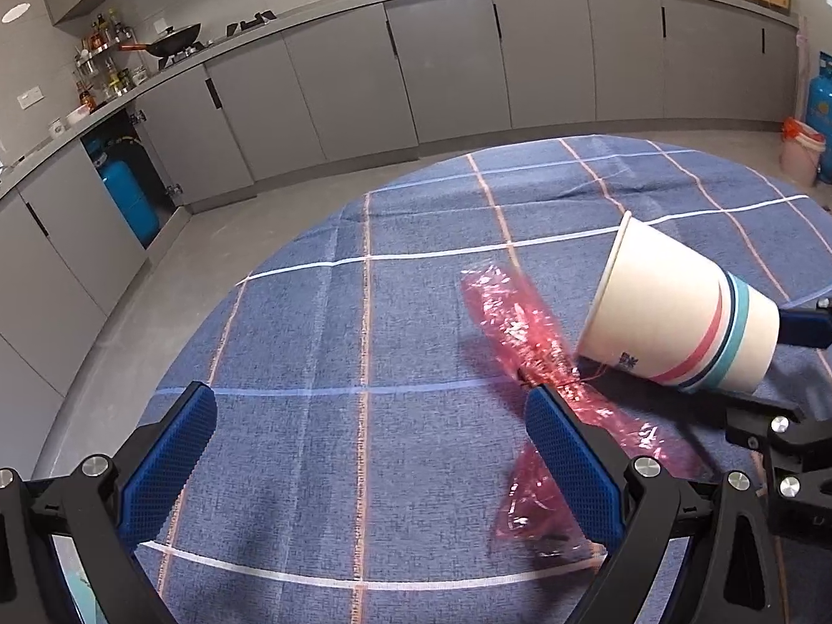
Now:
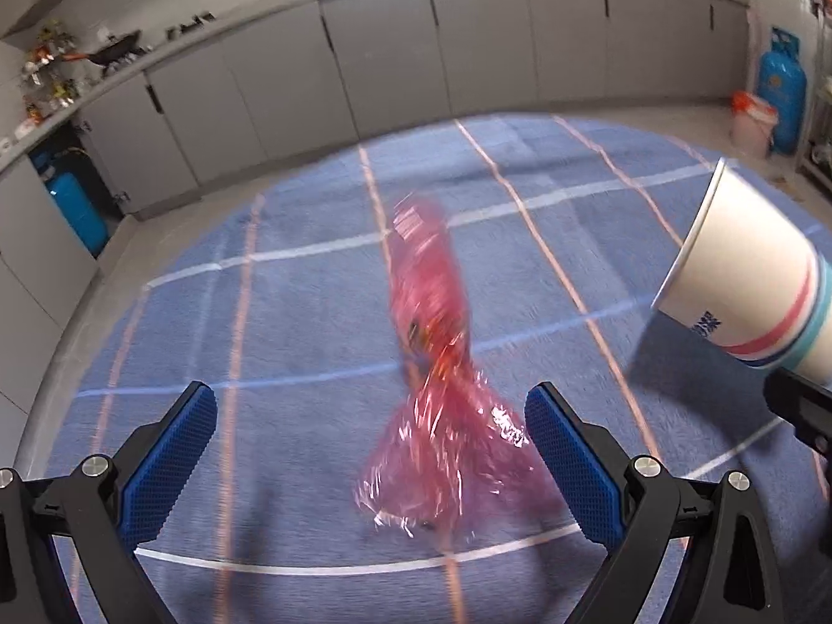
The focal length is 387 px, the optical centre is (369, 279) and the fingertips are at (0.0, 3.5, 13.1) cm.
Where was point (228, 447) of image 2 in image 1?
[362, 456]
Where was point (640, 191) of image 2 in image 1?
[729, 216]
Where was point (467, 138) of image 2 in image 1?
[572, 154]
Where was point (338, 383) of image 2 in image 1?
[481, 391]
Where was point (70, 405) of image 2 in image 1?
[149, 401]
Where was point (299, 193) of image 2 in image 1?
[411, 195]
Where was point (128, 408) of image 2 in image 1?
[231, 411]
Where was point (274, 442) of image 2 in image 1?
[417, 451]
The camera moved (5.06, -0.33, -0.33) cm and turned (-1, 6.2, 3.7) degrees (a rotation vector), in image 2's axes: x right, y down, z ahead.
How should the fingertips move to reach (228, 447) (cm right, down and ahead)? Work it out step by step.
Match in image 1: (362, 456)
Lens distortion: too large to triangulate
Depth ≈ 15.9 cm
Right of the camera ≈ -6.6 cm
Down from the camera ≈ 7.8 cm
From the fingertips = (right, down, depth) - fingertips = (-6.6, 7.8, 15.9) - (0.0, 3.5, 13.1) = (-6.6, 4.3, 2.8) cm
Between the fingers? no
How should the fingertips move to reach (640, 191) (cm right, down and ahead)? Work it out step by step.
Match in image 1: (729, 216)
Lens distortion: too large to triangulate
Depth ≈ 21.4 cm
Right of the camera ≈ 18.7 cm
Down from the camera ≈ -6.1 cm
From the fingertips = (right, down, depth) - fingertips = (18.7, -6.1, 21.4) - (0.0, 3.5, 13.1) = (18.7, -9.6, 8.3) cm
Between the fingers? no
